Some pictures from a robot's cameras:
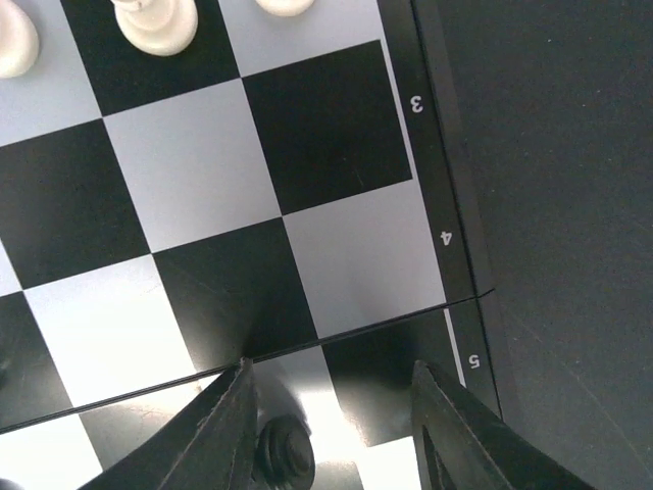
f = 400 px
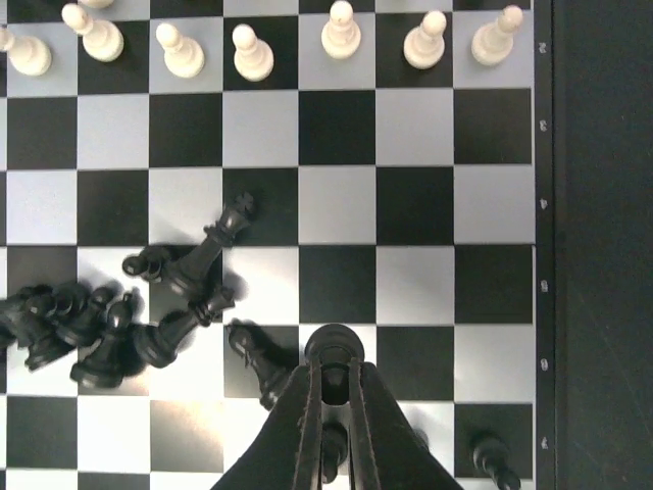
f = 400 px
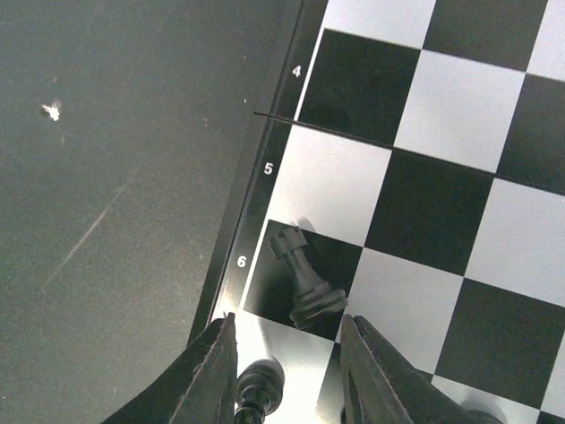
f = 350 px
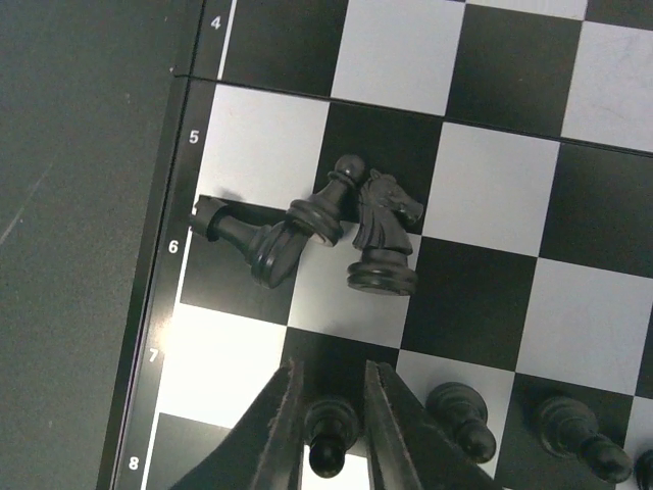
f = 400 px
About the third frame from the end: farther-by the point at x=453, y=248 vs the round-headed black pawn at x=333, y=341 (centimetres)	5
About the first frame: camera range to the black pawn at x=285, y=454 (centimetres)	9
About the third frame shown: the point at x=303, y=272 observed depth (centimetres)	10
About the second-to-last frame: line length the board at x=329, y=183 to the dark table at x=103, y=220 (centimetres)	9
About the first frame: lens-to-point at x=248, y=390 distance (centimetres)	9
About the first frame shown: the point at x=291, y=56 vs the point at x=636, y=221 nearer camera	point at x=291, y=56
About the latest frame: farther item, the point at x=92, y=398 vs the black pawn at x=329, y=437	point at x=92, y=398
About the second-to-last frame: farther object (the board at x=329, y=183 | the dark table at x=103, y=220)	dark table
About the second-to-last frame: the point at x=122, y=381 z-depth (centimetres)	14
